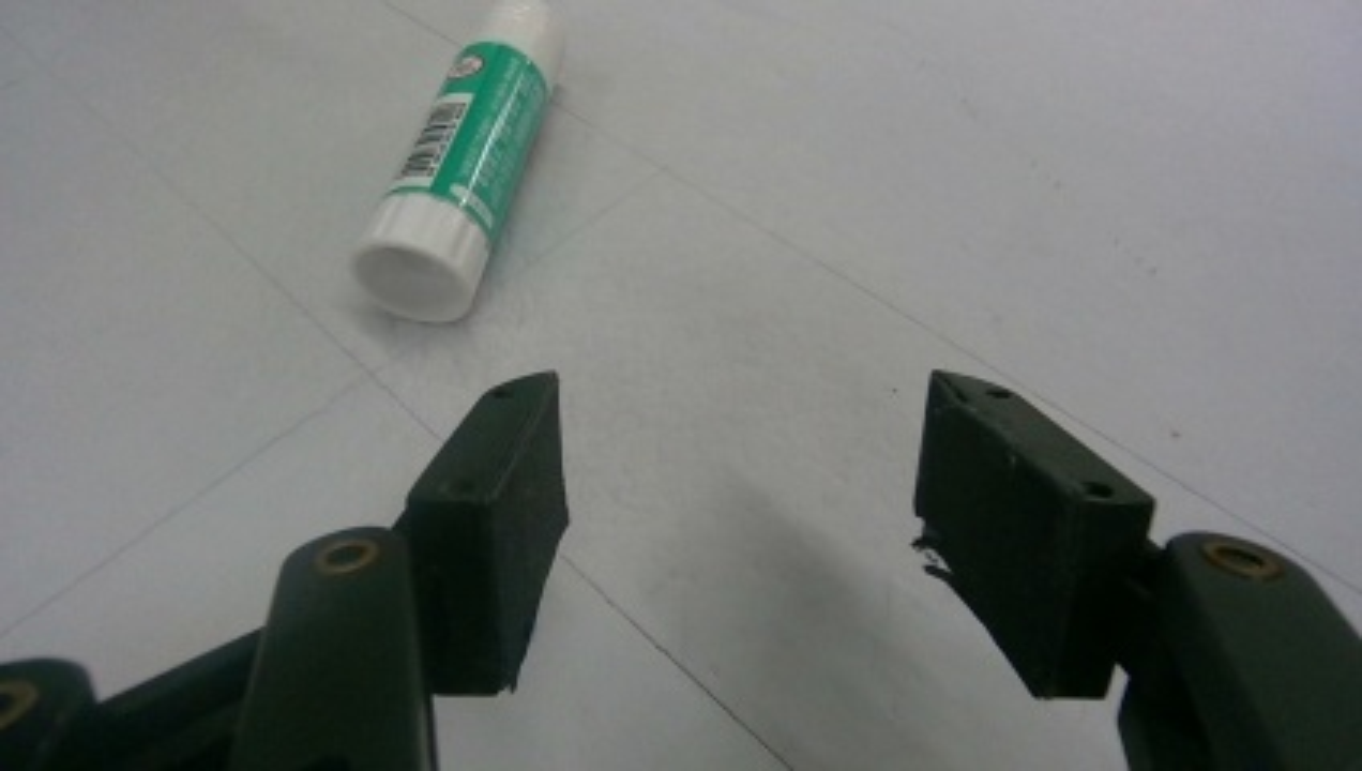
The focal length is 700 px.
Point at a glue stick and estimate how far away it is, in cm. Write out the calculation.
Pixel: (441, 213)
Opposite edges: (419, 138), (517, 177)
Apparent size = sqrt((517 - 419)^2 + (177 - 138)^2) = 105 px
Physical size: about 2.2 cm
Distance = focal length * physical size / apparent size = 700 * 2.2 / 105 = 14.7 cm
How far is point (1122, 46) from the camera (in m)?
0.23
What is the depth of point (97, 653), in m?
0.12
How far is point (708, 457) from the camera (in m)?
0.14
